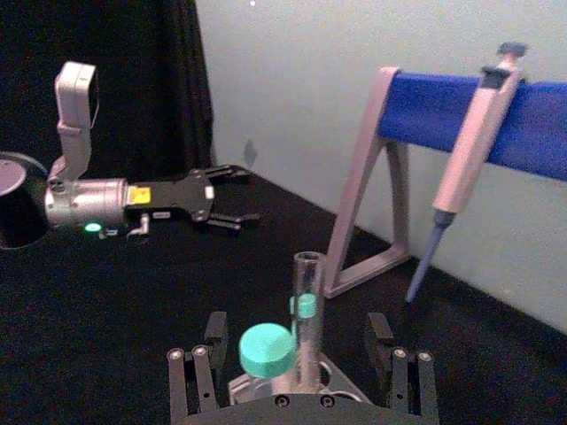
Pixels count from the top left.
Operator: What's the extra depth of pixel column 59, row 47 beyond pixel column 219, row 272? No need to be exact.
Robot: 29 centimeters
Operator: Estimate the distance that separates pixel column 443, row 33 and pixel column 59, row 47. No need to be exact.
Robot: 81 centimeters
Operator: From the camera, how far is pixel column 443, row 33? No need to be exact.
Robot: 41 centimeters
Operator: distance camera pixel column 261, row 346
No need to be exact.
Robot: 22 centimeters
